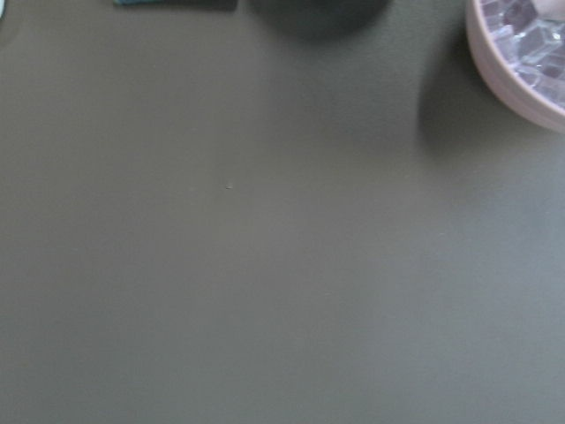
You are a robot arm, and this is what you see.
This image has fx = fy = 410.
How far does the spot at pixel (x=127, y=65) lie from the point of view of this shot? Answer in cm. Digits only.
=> 38.5
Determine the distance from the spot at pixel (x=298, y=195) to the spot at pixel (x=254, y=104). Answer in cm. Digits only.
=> 9.1
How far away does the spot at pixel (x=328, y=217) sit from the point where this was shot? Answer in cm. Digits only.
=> 34.8
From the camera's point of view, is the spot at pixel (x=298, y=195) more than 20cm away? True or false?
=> true
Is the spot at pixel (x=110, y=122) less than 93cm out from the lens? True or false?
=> true
